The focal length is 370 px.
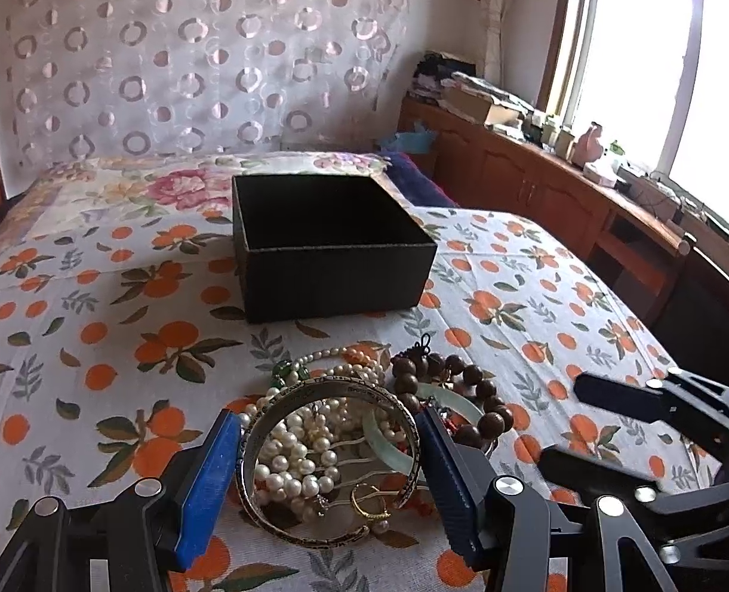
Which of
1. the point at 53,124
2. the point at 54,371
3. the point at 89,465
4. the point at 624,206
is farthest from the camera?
the point at 53,124

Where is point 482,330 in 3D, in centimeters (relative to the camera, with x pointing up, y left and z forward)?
(-2.6, -9.2, 27.5)

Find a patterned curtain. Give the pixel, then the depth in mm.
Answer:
(198,48), 1451 mm

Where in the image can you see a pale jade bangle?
(385, 447)

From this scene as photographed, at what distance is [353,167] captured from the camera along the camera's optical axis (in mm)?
1335

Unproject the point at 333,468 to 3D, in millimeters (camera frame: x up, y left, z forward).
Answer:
(-80, 13, 158)

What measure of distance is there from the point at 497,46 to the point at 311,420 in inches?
92.21

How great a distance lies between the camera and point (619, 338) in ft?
1.03

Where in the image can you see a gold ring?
(368, 503)

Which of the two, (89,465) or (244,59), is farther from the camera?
(244,59)

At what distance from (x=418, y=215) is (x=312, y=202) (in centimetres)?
14.7

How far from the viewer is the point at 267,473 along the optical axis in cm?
14.2

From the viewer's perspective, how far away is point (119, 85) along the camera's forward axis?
136.3cm

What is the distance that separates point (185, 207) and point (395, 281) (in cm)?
86.4

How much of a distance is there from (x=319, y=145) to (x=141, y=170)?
48.76 inches

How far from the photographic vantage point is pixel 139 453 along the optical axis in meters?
0.14

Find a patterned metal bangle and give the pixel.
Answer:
(329, 394)

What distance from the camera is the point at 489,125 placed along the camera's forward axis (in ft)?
5.30

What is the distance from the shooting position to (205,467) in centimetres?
8.1

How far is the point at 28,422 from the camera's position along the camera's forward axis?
5.21 inches

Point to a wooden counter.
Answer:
(568, 185)

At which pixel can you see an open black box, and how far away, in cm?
(329, 274), 22.5 cm
